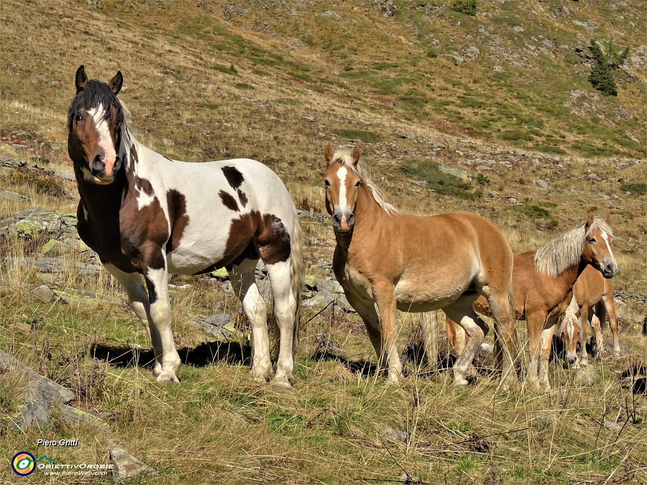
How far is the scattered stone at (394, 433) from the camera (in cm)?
967.2
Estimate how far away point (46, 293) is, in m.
14.641
